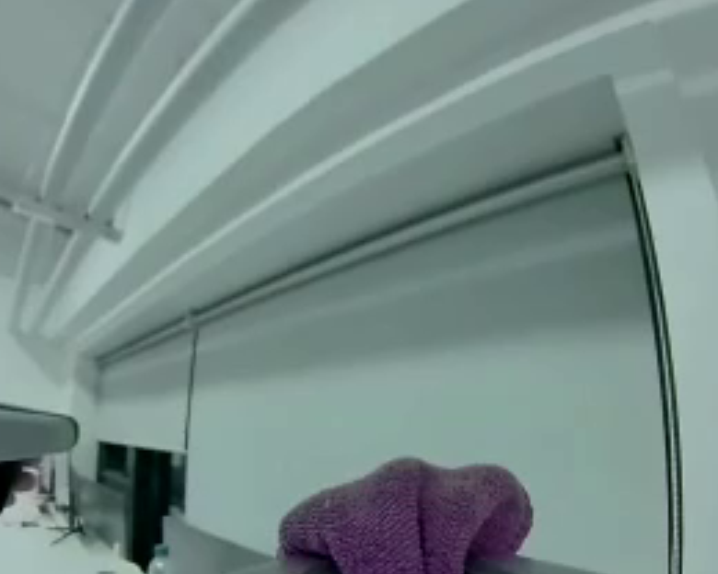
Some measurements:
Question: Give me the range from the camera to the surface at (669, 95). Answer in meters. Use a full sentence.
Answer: The distance between the lens and the surface at (669, 95) is 0.507 m.

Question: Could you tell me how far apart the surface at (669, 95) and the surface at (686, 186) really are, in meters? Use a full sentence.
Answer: The Euclidean distance from the surface at (669, 95) to the surface at (686, 186) measures 0.163 m.

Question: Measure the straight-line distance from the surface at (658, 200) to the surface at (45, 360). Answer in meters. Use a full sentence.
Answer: The 3D distance between the surface at (658, 200) and the surface at (45, 360) comes to 4.268 m.

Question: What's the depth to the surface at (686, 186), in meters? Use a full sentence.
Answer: Judging by eye, the surface at (686, 186) is 0.462 m from the camera.

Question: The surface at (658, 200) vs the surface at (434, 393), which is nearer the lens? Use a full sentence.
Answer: The surface at (658, 200) and the surface at (434, 393) differ in depth, and the closer of them is the surface at (658, 200).

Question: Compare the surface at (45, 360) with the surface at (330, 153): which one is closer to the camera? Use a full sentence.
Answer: Between the surface at (45, 360) and the surface at (330, 153), the one more in the foreground is the surface at (330, 153).

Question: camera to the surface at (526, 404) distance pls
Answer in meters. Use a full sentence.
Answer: Judging by eye, the surface at (526, 404) is 0.743 m from the camera.

